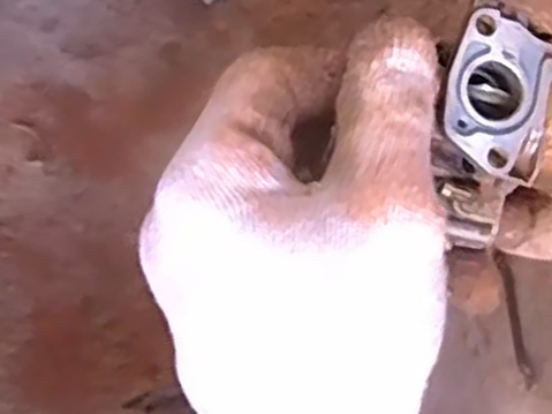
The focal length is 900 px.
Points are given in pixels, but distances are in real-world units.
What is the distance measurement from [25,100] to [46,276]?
204 mm

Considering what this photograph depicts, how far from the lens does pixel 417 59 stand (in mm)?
267

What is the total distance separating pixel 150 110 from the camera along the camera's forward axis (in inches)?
38.09

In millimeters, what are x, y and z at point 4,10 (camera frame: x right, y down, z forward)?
(-301, -219, 1031)

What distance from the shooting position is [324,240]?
0.24m

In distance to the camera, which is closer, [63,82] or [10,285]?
[10,285]

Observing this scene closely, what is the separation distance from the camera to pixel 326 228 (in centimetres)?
23.8

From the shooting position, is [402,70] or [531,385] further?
[531,385]

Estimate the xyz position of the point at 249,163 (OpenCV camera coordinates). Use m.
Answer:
(-0.007, -0.012, 0.252)

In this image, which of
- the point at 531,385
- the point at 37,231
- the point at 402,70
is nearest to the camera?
the point at 402,70

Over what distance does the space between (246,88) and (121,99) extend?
2.407 ft

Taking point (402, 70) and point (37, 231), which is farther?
point (37, 231)

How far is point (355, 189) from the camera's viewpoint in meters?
0.24

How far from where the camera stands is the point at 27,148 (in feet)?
3.14

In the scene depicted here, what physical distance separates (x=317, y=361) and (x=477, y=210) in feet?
0.34

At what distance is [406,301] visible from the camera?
245 mm

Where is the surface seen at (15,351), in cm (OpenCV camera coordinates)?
(-23.9, 13.3, 86.5)

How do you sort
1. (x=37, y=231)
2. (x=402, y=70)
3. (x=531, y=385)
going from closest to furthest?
(x=402, y=70), (x=531, y=385), (x=37, y=231)

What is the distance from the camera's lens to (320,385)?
0.24 metres

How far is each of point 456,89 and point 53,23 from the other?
81.5cm

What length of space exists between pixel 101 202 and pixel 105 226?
0.03m

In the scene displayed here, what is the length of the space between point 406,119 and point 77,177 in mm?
727

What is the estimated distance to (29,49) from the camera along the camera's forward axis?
3.313 feet
